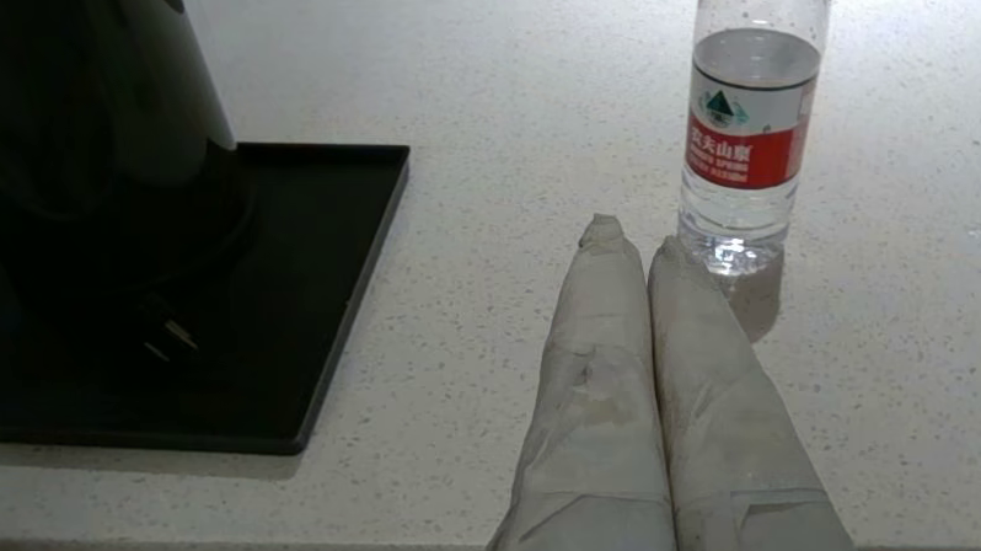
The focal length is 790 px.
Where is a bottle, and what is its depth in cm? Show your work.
Location: (761, 25)
Edges: (693, 66), (815, 83)
Size in the image = sqrt((815 - 693)^2 + (83 - 66)^2) = 123 px
True size: about 5.8 cm
Depth = focal length * true size / size in the image = 790 * 5.8 / 123 = 37.3 cm
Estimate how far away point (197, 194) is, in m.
0.418
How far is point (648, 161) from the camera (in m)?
0.524
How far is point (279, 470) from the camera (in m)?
0.362
